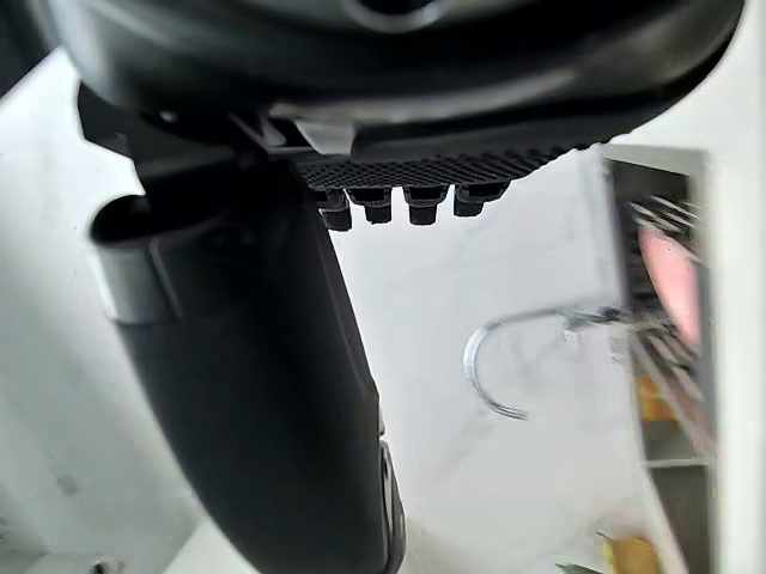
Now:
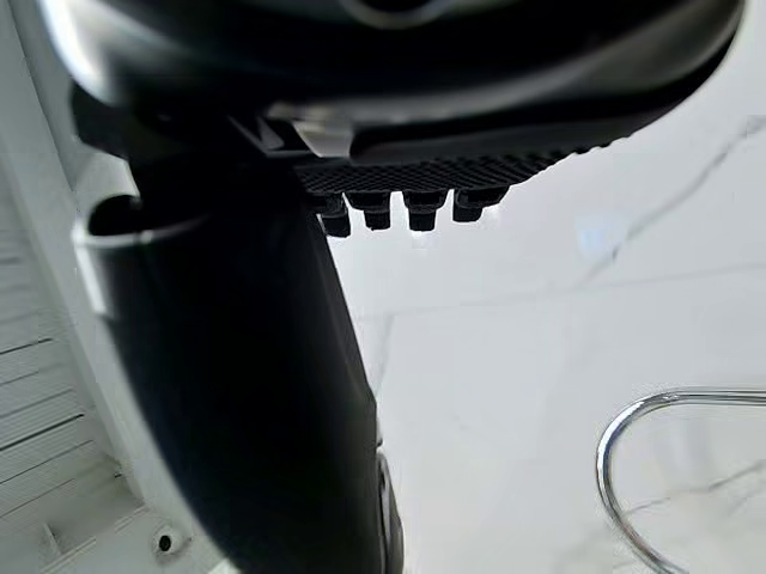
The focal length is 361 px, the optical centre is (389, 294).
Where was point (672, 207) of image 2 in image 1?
[505, 229]
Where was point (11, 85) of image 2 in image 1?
out of view
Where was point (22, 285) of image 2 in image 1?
out of view
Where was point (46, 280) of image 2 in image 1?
out of view
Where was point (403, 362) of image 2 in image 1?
hidden
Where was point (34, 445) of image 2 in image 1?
out of view
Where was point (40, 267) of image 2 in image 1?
out of view
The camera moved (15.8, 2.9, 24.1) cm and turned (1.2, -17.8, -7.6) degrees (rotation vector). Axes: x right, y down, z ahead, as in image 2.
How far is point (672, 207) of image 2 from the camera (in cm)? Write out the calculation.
Match in image 1: (505, 229)
Lens distortion: small
With the camera's turn undone = (505, 229) rotated by (-1.2, 17.8, 7.6) degrees = (656, 253)
Disparity in y = 253 - 207 = 46 px
Pixels from centre = 253 - 294 = -41 px
Depth = (focal length · move down - pixels from centre · move ahead) / disparity = (361 · 2.9 - (-41) · 24.1) / 46 = (1046.9 - (-988.1)) / 46 = 2035 / 46 = 44.2 cm
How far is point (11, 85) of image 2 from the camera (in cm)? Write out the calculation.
Match in image 1: out of view, so can't triangulate
Depth by eye ≈ 118.8 cm
